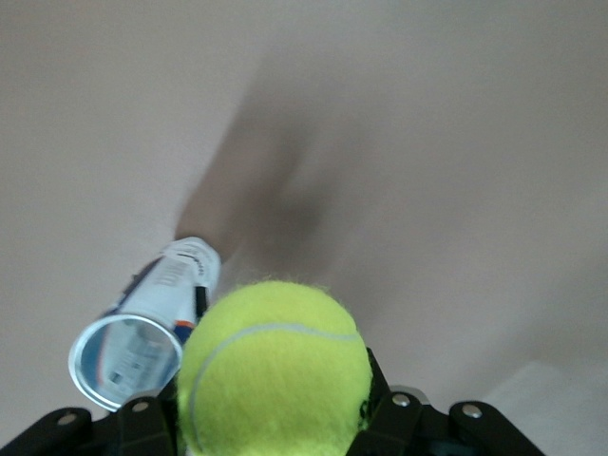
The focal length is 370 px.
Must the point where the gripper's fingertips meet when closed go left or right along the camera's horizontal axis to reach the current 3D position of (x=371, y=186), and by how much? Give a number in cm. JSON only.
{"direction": "right", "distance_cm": 8.2}

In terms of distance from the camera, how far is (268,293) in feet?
0.405

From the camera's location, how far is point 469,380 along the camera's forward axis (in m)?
0.555

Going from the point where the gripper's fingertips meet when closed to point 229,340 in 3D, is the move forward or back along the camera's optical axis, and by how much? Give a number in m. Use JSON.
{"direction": "back", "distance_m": 0.056}

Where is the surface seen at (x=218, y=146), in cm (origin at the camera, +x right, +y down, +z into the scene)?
(-9.1, -8.6, 38.3)

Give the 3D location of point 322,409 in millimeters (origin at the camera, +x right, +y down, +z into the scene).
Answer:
(5, 50, 102)

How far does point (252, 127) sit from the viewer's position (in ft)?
1.221

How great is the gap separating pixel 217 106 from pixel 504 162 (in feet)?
0.990

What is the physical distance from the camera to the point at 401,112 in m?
0.360

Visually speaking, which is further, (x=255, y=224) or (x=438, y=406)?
(x=438, y=406)

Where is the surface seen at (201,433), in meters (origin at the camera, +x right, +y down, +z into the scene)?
(-0.029, 0.057, 0.101)

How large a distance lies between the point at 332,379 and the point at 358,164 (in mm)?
308

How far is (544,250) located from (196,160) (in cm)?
41.7

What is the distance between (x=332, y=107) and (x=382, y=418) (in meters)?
0.311

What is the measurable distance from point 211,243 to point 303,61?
0.758ft

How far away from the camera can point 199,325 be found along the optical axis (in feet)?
0.399

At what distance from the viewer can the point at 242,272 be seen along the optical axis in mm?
464

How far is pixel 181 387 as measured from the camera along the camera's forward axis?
0.110m

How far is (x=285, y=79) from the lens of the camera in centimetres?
34.8

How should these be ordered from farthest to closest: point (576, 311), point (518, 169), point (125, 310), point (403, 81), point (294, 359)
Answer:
point (576, 311)
point (518, 169)
point (403, 81)
point (125, 310)
point (294, 359)

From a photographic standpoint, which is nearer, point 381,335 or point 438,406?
point 381,335

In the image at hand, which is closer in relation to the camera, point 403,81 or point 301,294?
point 301,294

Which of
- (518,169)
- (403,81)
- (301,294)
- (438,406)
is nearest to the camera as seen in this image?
(301,294)

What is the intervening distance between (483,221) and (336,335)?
14.25 inches

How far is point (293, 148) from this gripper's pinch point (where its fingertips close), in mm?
261

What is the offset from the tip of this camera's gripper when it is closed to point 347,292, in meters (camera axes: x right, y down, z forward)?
(0.064, 0.021, 0.312)

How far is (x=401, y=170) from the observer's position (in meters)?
0.391
